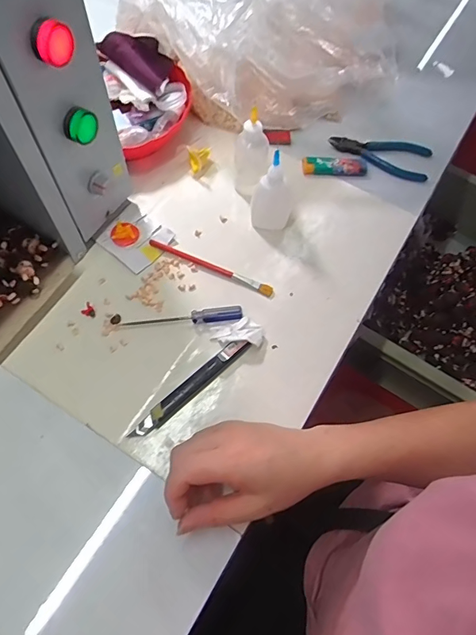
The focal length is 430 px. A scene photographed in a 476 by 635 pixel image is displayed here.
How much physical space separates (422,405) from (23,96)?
667 mm

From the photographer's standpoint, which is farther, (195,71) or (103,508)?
(195,71)

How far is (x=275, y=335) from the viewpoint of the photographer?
17.16 inches

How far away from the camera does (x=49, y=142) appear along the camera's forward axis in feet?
1.168

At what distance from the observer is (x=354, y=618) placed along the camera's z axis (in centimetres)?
30.2

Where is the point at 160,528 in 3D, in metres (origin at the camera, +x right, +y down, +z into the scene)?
(-0.065, 0.176, 0.357)

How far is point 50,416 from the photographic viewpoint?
1.288ft

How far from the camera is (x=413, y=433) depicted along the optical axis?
38.1 centimetres

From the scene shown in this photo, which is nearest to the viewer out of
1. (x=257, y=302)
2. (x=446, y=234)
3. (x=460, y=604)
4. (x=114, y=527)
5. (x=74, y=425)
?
(x=460, y=604)

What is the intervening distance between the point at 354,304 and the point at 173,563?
306 mm

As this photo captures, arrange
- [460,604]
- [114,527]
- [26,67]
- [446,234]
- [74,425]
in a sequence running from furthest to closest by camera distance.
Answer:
[446,234] → [74,425] → [114,527] → [26,67] → [460,604]

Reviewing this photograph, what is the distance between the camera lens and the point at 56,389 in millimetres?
404

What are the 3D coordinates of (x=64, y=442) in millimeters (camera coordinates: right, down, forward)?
(-155, 112, 383)

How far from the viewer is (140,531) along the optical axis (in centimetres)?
35.5

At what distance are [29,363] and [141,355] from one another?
4.20 inches

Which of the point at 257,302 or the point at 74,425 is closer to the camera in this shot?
the point at 74,425

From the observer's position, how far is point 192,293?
17.92 inches

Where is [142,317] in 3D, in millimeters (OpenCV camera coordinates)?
(-98, 0, 440)

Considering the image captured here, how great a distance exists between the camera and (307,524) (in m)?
0.488

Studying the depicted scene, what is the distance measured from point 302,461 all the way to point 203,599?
0.436ft

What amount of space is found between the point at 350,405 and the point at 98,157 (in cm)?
62.6

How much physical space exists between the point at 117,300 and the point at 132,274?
3.5 cm
